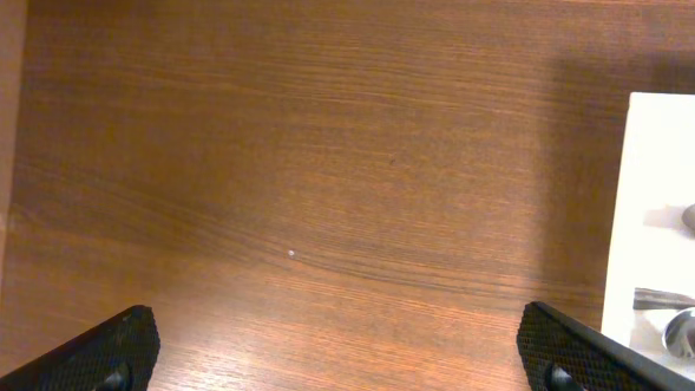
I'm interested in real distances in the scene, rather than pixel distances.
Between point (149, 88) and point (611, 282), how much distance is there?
459 mm

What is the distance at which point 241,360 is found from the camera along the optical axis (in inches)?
15.18

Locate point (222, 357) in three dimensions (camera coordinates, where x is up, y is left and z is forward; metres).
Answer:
(-0.165, 0.128, 0.389)

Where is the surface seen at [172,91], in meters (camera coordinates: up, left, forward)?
(0.109, 0.183, 0.395)

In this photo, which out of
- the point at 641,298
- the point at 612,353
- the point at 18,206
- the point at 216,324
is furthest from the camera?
the point at 18,206

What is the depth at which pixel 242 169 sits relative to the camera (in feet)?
1.256

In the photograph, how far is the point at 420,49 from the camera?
0.351 m

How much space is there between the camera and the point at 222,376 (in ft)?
1.278

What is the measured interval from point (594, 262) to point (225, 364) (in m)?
0.358

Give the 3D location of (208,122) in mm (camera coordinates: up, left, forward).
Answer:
(75, 143, 389)

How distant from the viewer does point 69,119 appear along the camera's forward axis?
1.373 ft

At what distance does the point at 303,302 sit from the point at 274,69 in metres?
0.231

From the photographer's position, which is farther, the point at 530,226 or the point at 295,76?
the point at 295,76

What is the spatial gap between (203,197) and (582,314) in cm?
36.8

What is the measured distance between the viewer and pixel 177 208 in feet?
1.299

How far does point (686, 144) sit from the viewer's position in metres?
0.310

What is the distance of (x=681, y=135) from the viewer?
310mm

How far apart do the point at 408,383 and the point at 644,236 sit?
0.238 metres

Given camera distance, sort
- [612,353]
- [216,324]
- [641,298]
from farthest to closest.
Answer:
[216,324] → [641,298] → [612,353]

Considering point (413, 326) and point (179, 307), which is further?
point (179, 307)

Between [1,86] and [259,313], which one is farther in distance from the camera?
[1,86]

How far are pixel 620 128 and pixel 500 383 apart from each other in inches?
9.59

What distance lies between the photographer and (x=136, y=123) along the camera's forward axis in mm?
403
